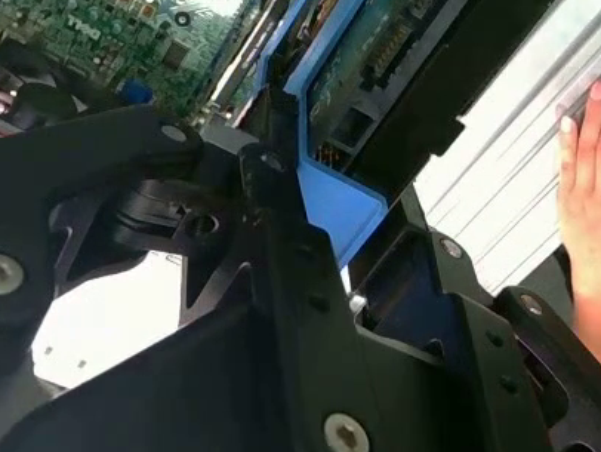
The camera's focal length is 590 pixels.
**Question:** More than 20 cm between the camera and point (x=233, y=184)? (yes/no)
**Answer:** no

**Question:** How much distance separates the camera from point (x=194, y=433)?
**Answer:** Close to 6.9 cm.

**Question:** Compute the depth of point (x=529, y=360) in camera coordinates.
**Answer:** About 11.8 cm.

